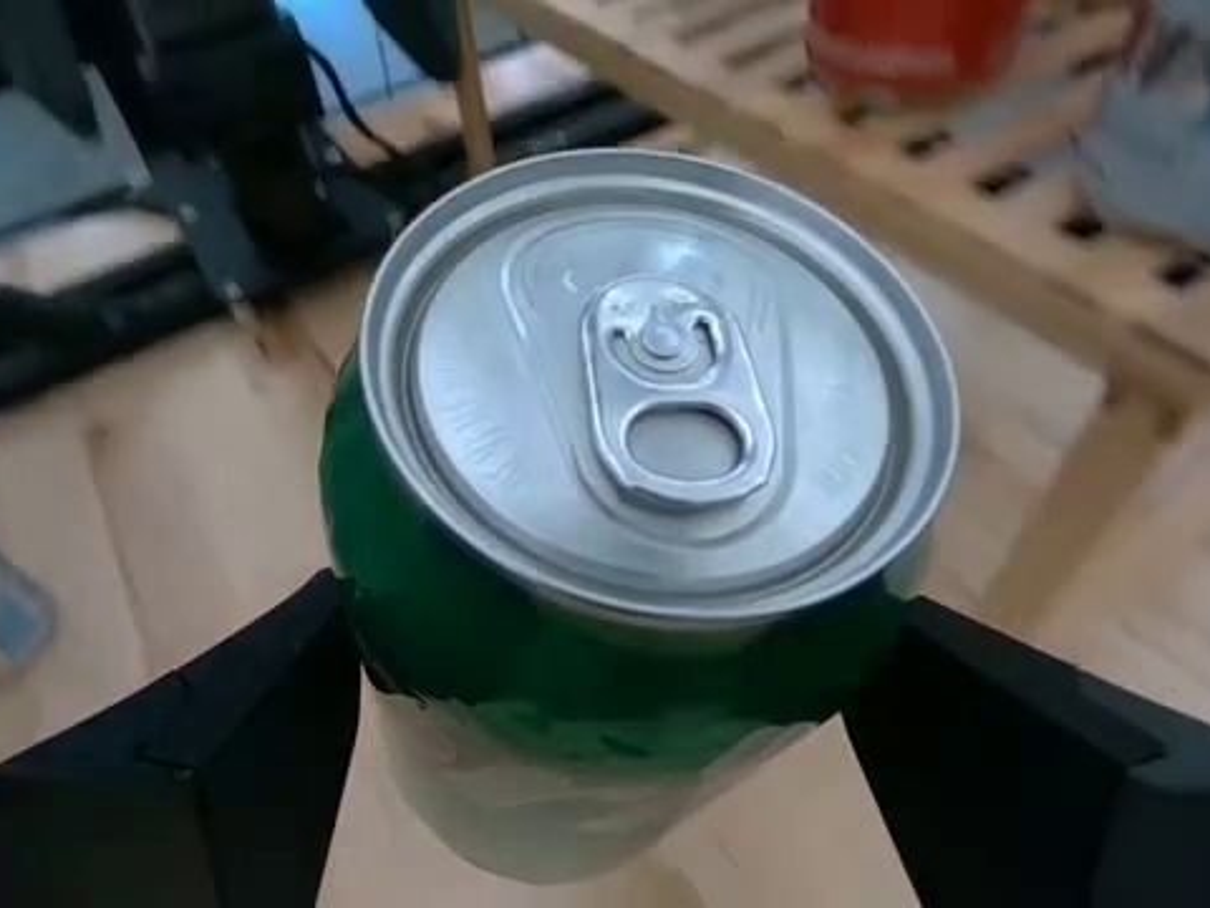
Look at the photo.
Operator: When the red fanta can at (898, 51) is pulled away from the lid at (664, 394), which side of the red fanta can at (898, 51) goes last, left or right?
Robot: left
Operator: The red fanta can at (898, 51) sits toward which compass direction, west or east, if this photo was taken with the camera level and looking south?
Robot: west
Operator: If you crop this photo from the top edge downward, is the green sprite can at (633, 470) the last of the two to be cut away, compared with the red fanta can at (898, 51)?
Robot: yes
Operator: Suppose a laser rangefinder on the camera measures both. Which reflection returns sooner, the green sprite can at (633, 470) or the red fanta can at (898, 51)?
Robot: the green sprite can
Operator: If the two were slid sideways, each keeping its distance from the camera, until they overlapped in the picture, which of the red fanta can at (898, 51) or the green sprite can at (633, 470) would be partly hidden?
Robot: the red fanta can
